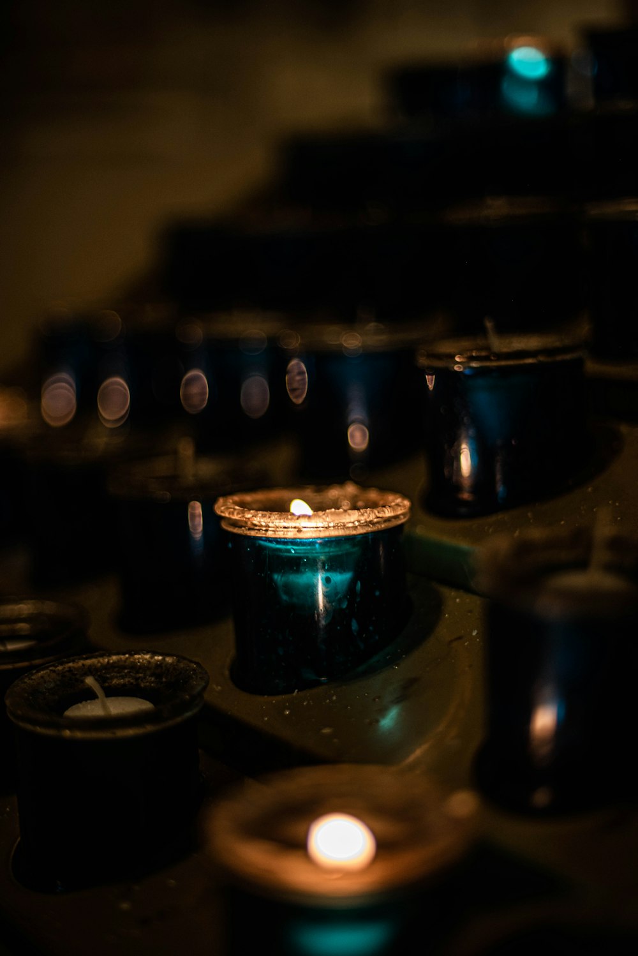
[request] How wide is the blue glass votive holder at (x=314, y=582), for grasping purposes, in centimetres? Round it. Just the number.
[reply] 6
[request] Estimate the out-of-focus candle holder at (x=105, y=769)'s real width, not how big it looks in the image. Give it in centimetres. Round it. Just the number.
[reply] 6
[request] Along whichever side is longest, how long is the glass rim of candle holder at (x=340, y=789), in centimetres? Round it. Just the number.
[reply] 7
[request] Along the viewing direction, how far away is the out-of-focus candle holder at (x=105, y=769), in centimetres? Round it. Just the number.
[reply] 44
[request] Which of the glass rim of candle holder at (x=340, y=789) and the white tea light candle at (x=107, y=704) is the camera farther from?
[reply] white tea light candle
